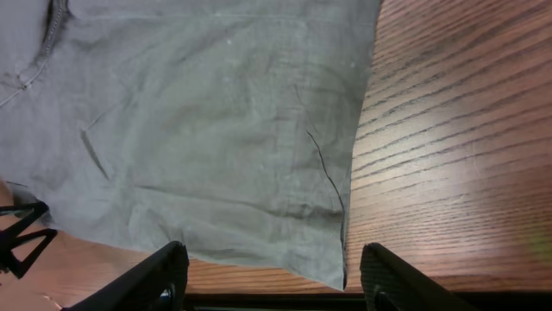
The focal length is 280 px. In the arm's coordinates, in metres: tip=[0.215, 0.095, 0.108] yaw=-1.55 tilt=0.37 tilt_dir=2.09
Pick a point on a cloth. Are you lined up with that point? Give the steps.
Cloth: pixel (181, 104)
Going straight down, the gripper lands at: (331, 111)
Offset right in the picture ~ -0.121 m
Offset up in the picture ~ -0.012 m, ignoring height (the point only appears above the landing spot because of the viewpoint)
Picture right, in the arm's axes = (cos(yaw), sin(yaw)) = (cos(-1.55), sin(-1.55)) = (0.021, -1.000)
Picture up, in the arm's axes = (-sin(yaw), cos(yaw)) = (1.000, 0.021)
Move = offset right * picture right + offset up * picture up = -0.121 * (0.021, -1.000) + (-0.012) * (1.000, 0.021) = (-0.015, 0.121) m
Target = tip + move = (0.215, 0.095) + (-0.015, 0.121) = (0.200, 0.216) m
Length of the move = sqrt((-0.015)**2 + 0.121**2) = 0.122 m
Lined up (within 0.02 m)? 0.122 >= 0.02, so no
